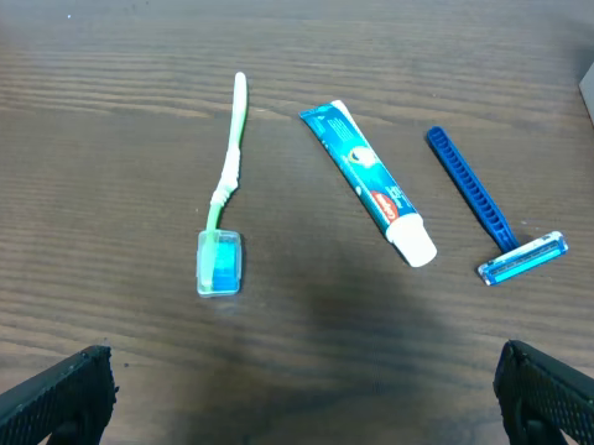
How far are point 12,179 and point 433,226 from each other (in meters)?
0.28

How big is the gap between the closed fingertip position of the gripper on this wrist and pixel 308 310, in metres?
0.12

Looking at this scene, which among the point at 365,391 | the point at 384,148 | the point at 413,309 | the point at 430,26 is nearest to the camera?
the point at 365,391

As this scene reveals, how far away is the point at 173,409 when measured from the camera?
18.5 cm

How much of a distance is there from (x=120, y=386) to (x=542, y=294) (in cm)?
22.1

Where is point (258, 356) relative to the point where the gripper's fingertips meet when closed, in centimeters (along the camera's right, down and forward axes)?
(-1.8, 3.3, 10.4)

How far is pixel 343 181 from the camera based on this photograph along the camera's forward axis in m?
0.26

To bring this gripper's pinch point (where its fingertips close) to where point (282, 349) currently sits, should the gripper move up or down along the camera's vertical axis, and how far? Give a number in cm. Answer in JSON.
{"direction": "down", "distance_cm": 3.0}

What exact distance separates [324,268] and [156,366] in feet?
0.33

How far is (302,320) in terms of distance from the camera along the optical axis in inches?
8.22

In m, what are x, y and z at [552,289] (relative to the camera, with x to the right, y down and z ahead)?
(0.138, 0.036, 0.216)

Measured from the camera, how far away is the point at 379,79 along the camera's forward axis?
32.1 cm

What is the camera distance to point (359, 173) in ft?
0.79

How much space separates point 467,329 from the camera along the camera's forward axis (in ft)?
0.67

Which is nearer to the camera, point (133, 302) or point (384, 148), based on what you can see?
point (133, 302)

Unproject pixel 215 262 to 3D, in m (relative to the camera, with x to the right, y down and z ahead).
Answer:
(-0.043, 0.021, 0.211)

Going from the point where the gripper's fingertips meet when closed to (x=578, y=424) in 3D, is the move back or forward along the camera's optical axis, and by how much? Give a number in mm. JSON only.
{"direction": "back", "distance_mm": 28}

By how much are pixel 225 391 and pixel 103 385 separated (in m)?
0.11

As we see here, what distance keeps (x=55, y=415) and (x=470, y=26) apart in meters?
0.41

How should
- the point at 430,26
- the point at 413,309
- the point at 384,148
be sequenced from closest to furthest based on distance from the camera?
the point at 413,309, the point at 384,148, the point at 430,26

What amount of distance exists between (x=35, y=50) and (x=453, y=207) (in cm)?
37.9

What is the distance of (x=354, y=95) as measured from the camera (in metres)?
0.31

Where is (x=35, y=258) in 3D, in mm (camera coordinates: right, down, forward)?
(-153, 21, 233)

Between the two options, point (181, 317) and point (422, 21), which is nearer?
point (181, 317)

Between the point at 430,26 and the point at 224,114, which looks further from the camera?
the point at 430,26

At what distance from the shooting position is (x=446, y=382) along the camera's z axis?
0.624 feet

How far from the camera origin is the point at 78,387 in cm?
8.1
